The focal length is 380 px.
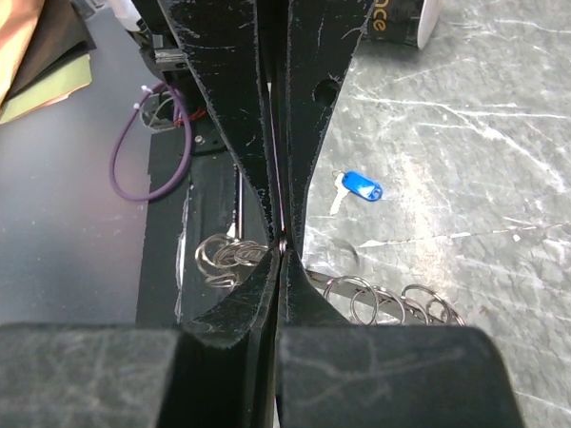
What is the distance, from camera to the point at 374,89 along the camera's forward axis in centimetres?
46.8

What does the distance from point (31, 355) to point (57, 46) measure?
77.7cm

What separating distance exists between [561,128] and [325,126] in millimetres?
396

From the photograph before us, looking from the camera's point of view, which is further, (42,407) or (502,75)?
(502,75)

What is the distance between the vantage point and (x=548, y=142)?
387 millimetres

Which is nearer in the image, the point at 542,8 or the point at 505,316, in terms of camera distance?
the point at 505,316

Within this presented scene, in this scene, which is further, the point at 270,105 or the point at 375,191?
the point at 375,191

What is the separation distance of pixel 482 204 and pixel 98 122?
0.536 meters

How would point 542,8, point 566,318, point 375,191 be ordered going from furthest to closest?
point 542,8, point 375,191, point 566,318

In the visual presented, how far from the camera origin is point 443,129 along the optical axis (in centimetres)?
42.3

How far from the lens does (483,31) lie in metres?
0.461

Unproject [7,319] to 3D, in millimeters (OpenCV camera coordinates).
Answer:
(-347, 131, 471)

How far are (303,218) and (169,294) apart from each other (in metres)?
0.323

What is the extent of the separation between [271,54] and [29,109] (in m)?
0.677

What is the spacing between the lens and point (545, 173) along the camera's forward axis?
0.375 metres

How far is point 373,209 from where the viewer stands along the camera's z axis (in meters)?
0.408

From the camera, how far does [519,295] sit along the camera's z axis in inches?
13.37

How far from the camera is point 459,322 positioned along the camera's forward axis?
13.46 inches

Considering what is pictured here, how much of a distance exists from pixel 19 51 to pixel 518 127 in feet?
2.589

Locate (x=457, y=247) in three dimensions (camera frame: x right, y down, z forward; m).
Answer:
(0.172, 0.034, 0.370)

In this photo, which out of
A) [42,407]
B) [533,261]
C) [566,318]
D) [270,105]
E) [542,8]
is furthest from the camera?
[542,8]

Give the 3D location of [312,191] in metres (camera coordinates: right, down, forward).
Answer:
(0.032, -0.026, 0.435)

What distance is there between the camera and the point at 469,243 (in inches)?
14.51
